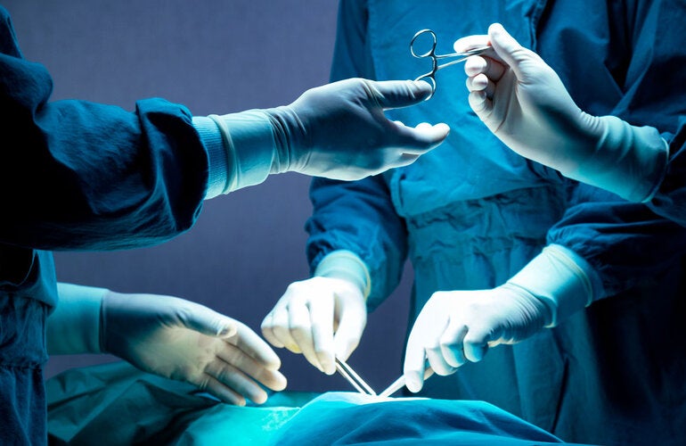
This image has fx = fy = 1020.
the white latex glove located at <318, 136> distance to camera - 103 centimeters
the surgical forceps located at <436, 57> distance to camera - 107 centimeters
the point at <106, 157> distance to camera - 85 centimeters
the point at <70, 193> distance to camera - 84 centimeters
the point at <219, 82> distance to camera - 158 centimeters
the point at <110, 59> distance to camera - 158 centimeters
